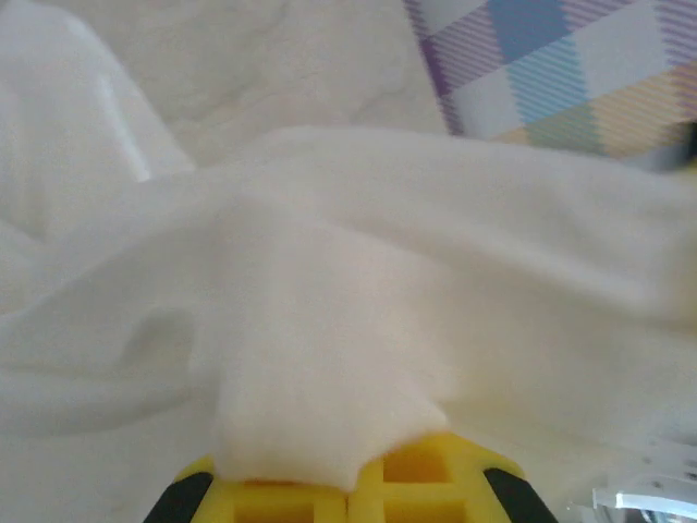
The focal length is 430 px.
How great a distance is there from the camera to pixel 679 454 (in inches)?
14.20

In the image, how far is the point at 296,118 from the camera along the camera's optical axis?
0.39 meters

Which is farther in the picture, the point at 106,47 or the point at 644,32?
the point at 644,32

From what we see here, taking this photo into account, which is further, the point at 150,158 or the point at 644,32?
the point at 644,32

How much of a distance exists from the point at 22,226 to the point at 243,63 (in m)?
0.22

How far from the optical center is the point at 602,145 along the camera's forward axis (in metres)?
0.57

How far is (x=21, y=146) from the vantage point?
0.20m

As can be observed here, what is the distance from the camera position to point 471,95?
644 millimetres

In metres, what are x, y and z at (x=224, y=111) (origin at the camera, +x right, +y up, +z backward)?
(-0.092, 0.119, -0.335)

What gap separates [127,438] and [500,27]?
648 mm

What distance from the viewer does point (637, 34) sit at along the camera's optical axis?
19.92 inches

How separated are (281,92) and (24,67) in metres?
0.21

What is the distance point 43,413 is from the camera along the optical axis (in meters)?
0.19

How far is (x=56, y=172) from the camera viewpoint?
212 mm

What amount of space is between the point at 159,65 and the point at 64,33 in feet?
0.30

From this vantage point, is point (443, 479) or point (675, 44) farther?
point (675, 44)

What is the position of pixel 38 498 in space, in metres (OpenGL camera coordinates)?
(-0.144, -0.111, -0.200)
